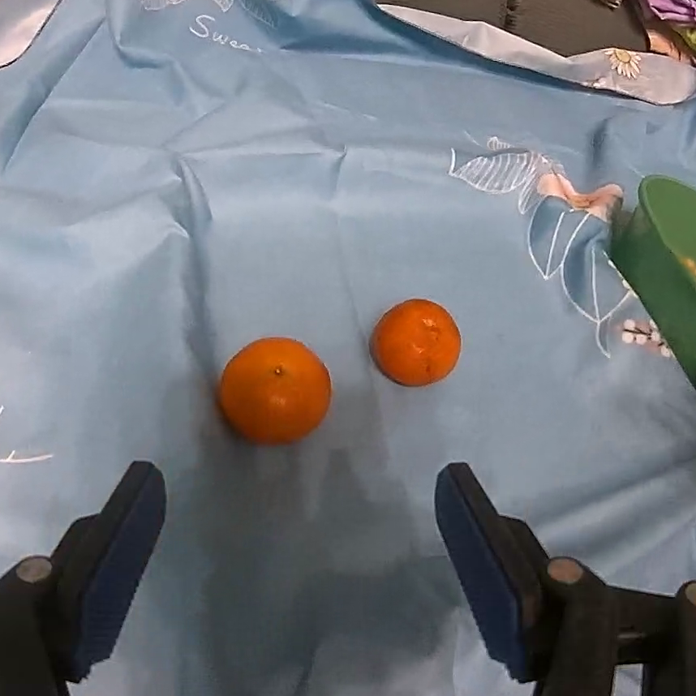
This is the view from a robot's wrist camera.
(1) Along the viewing direction, how far away is the green bowl at <676, 225>? Tell me briefly.
Solution: Looks like 33.9 cm.
(2) Any idea how wide the orange at <274, 390> is? Tell me briefly.
Solution: Just about 4.4 cm.
(3) What's the distance from my viewpoint to the orange at <274, 390>? Tell me briefly.
Solution: It's about 19.2 cm away.
